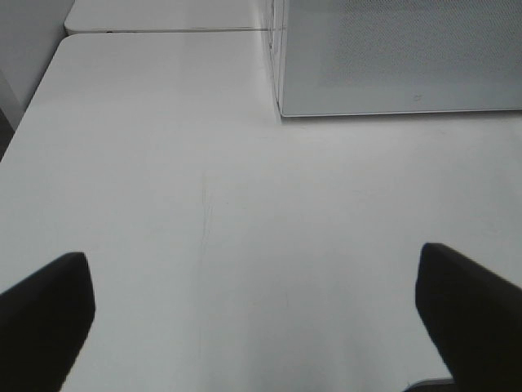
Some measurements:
[request] How far sideways must you move the gripper to be aligned with the microwave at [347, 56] in centimeters?
[reply] right: 11.1 centimeters
